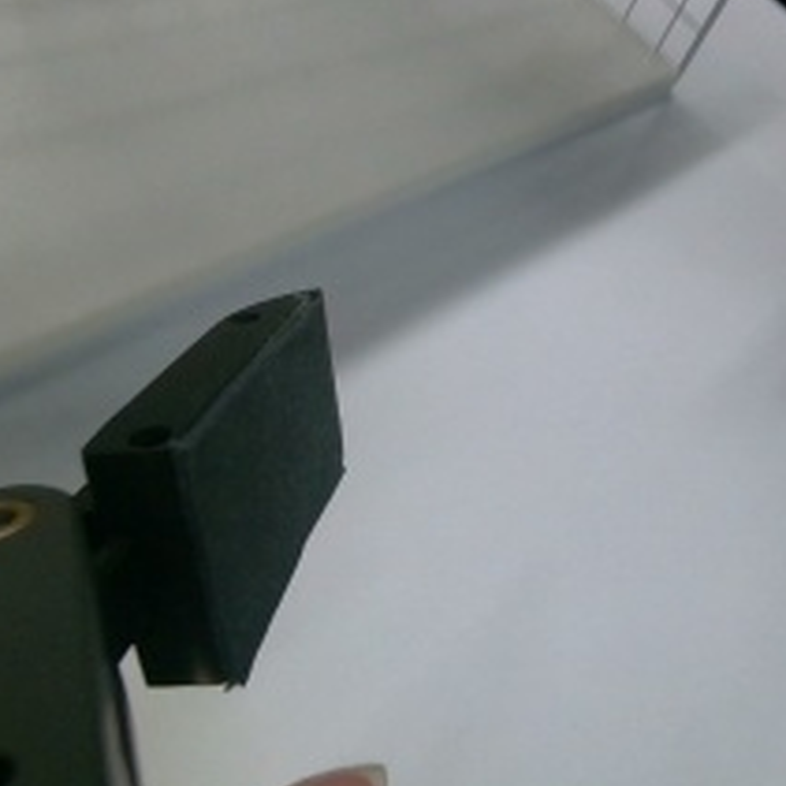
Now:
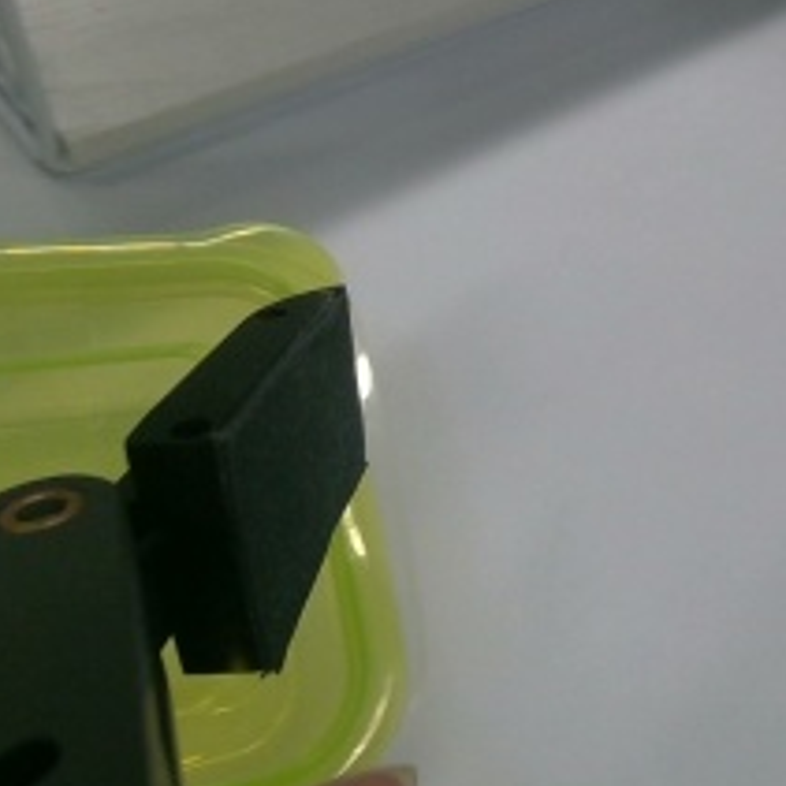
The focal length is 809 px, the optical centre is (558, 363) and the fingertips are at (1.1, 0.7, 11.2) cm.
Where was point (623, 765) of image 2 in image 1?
out of view
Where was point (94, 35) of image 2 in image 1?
out of view
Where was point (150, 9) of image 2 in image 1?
out of view
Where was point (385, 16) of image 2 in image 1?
[203, 248]
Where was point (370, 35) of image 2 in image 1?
[184, 271]
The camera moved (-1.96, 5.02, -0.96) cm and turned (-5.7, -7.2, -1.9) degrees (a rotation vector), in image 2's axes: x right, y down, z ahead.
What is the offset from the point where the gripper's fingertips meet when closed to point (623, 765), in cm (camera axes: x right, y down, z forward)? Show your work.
In image 1: out of view, so can't triangulate
Depth ≈ 18.3 cm
Right of the camera = (x − centre x) × depth / focal length = (623 − 558) × 18.3 / 809 = 1.5 cm
Down from the camera = (y − centre y) × depth / focal length = (765 − 363) × 18.3 / 809 = 9.1 cm
Offset = (right, down, depth) − fingertips = (1.5, 9.1, 18.3) − (1.1, 0.7, 11.2) = (0.4, 8.4, 7.1) cm
Between the fingers? no
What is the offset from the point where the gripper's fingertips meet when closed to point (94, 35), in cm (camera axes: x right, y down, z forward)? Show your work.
In image 1: out of view, so can't triangulate
Depth ≈ 22.5 cm
Right of the camera = (x − centre x) × depth / focal length = (94 − 558) × 22.5 / 809 = -12.9 cm
Down from the camera = (y − centre y) × depth / focal length = (35 − 363) × 22.5 / 809 = -9.1 cm
Offset = (right, down, depth) − fingertips = (-12.9, -9.1, 22.5) − (1.1, 0.7, 11.2) = (-14.0, -9.8, 11.3) cm
Between the fingers? no
